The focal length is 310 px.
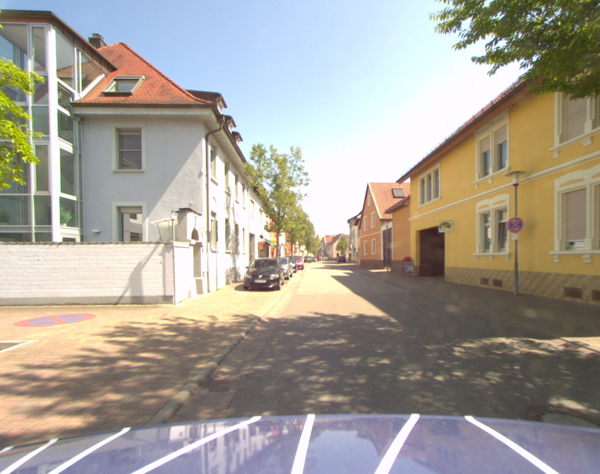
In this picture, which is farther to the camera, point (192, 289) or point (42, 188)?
point (42, 188)

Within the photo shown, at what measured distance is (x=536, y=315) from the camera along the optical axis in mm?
7492

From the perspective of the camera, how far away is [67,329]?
23.0 feet

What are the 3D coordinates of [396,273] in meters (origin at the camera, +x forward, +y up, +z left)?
(23.84, -2.87, -7.65)

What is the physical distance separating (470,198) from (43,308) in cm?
1716

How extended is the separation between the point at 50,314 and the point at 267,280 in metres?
7.25

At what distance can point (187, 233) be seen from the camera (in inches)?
438

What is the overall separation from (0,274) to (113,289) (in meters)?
3.26

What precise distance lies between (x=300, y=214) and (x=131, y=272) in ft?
70.6

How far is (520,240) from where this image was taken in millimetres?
11197

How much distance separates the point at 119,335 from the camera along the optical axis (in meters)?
6.38

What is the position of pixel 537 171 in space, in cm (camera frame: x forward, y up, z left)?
(1047, 223, -818)

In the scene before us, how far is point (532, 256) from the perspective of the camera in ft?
34.6

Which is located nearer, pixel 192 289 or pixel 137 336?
pixel 137 336

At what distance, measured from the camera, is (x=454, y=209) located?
16213 mm

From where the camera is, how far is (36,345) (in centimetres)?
579

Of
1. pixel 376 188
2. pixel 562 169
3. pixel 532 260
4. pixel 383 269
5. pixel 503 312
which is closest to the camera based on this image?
pixel 503 312

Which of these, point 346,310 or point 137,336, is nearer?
point 137,336

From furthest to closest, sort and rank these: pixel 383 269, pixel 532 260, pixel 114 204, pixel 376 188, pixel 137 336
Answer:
pixel 376 188 > pixel 383 269 > pixel 114 204 > pixel 532 260 > pixel 137 336

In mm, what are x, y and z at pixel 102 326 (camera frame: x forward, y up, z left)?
(7252, -2117, 4607)

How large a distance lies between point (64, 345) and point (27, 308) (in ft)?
17.4

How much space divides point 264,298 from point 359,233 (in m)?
35.2

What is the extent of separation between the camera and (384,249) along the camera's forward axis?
3169 centimetres
